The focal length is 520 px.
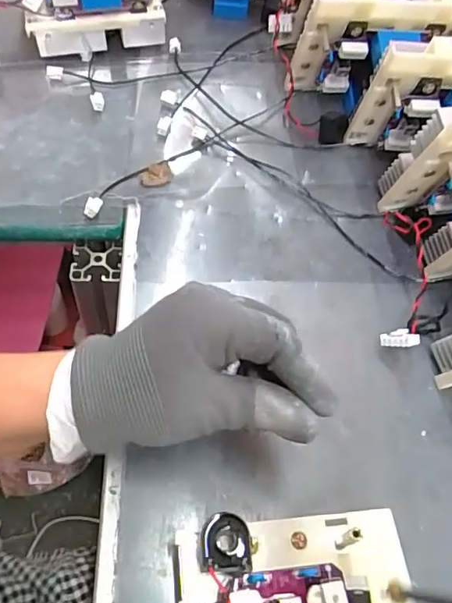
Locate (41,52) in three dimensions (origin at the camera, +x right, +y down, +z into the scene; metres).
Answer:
(-0.176, -0.238, 0.482)

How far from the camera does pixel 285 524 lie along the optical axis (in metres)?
0.268

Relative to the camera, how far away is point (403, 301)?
1.248 ft

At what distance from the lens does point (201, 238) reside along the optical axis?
1.278 ft

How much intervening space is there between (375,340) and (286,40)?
330 mm

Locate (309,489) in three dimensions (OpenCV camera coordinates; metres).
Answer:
(0.048, 0.108, 0.307)

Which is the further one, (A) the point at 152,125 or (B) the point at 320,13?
(A) the point at 152,125

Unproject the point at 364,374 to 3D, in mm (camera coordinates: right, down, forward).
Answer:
(91, 47, 346)

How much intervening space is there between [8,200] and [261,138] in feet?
0.725

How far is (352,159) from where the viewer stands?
0.456 meters

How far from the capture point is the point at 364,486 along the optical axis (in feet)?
1.016

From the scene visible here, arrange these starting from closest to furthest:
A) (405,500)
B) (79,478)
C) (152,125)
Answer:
(405,500) → (152,125) → (79,478)

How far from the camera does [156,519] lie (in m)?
0.288

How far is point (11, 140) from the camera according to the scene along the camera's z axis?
42.8 centimetres

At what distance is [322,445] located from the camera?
0.319 meters

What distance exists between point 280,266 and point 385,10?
21.6 cm

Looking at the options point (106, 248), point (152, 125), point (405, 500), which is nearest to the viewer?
point (405, 500)

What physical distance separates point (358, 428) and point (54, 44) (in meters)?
0.431

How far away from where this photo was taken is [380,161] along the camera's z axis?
0.451 meters

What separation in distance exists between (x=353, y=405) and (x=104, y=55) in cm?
39.9

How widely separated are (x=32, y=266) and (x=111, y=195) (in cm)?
50.1

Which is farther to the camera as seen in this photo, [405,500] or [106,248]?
[106,248]

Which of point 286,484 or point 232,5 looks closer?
point 286,484
